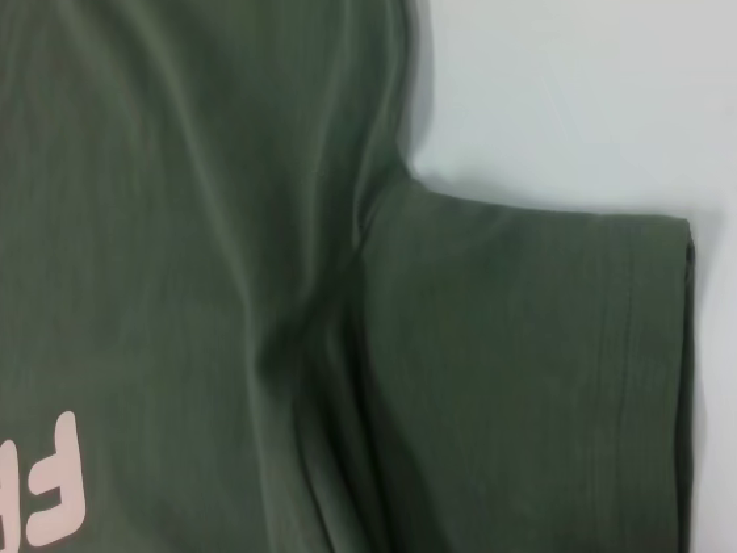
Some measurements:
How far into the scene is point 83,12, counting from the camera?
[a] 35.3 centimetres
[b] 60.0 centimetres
a
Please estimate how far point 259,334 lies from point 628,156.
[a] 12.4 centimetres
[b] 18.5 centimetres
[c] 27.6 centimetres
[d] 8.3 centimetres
a
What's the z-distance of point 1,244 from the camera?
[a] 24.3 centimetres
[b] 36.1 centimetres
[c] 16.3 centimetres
b
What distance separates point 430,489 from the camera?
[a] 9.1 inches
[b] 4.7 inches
a
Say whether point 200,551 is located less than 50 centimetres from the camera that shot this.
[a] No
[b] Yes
b
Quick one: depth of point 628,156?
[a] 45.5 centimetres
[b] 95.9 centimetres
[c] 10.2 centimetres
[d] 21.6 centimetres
d
